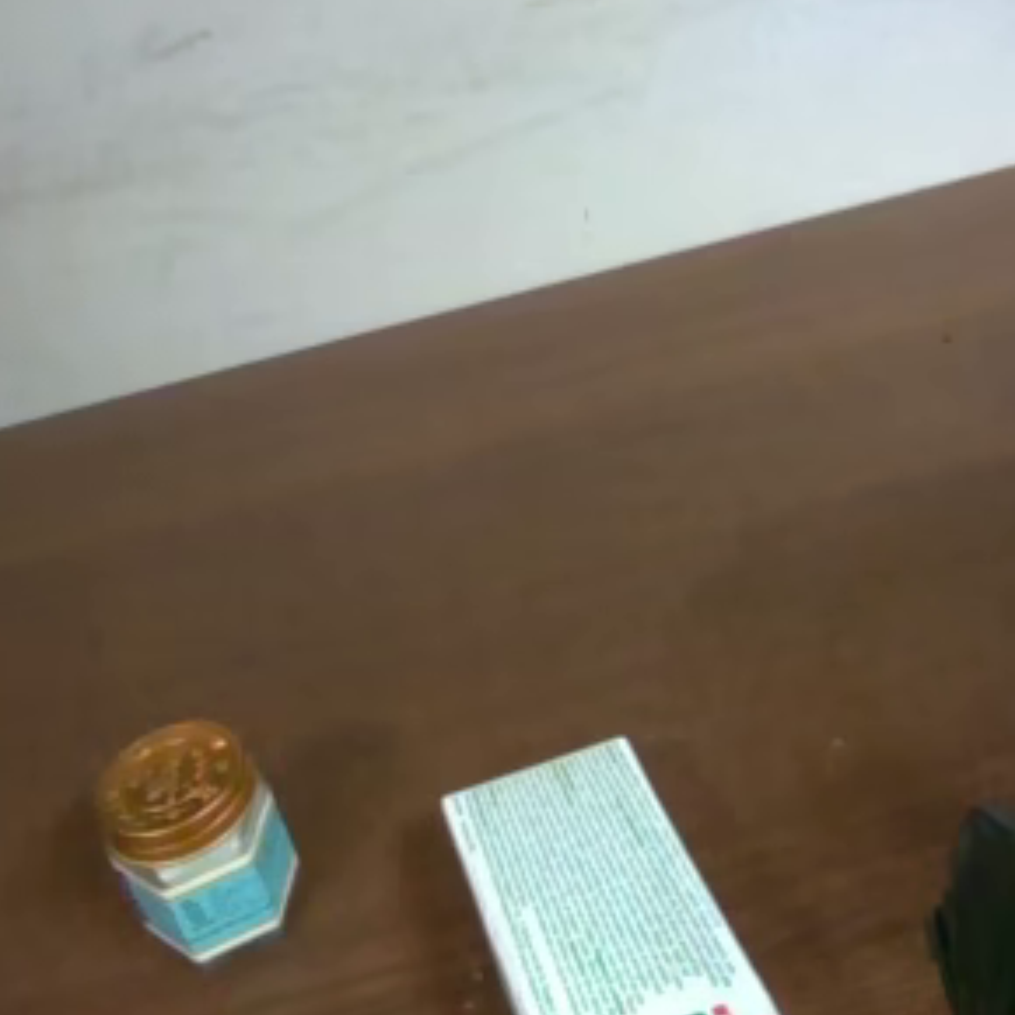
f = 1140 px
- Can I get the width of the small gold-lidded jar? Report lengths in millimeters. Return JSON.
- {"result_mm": 40}
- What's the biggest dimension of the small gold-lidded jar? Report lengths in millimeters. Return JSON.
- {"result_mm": 59}
